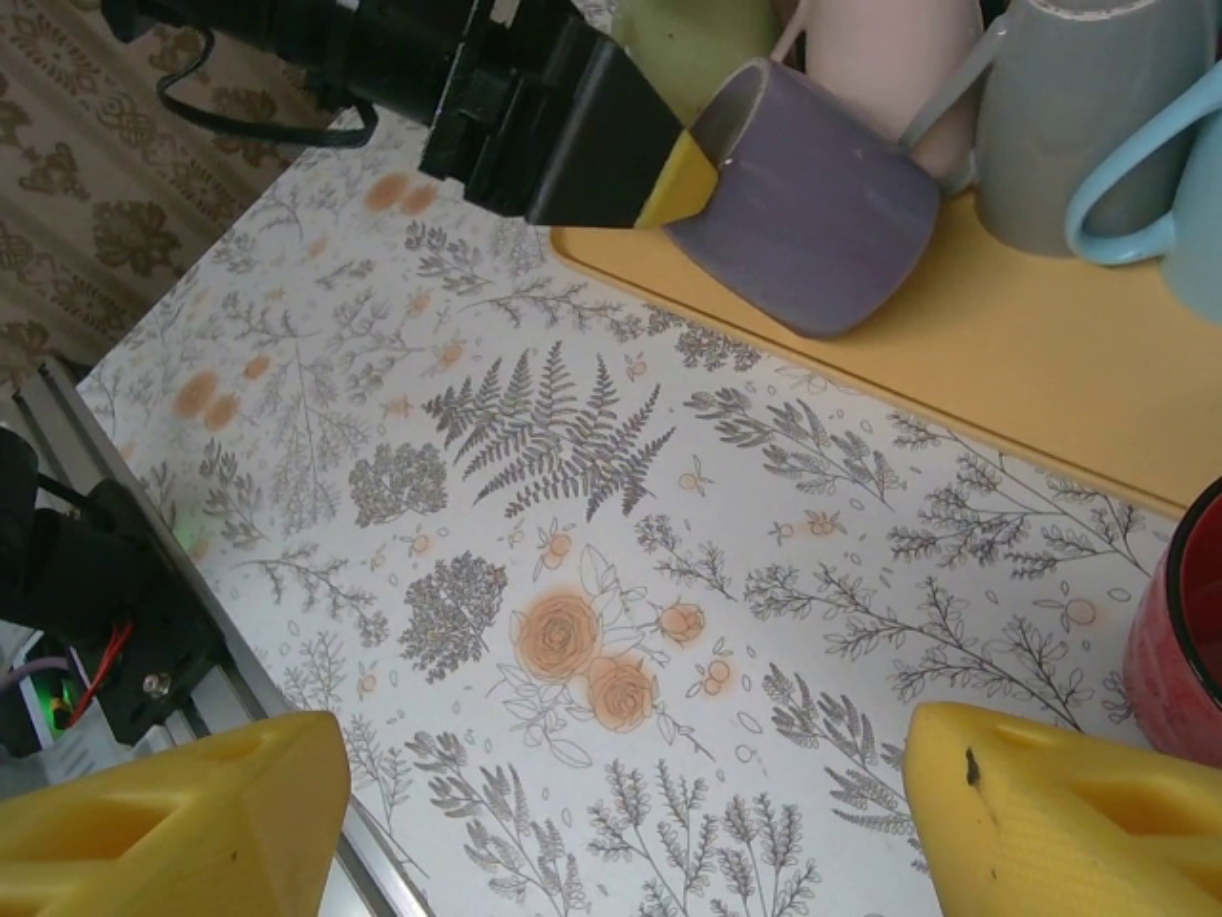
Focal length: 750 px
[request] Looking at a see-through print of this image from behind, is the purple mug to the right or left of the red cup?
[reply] right
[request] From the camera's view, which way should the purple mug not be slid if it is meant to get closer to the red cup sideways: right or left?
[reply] left
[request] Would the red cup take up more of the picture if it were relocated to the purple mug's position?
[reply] no
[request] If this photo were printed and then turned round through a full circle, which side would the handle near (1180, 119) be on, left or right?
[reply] right
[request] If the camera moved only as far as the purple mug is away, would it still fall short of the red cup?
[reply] no
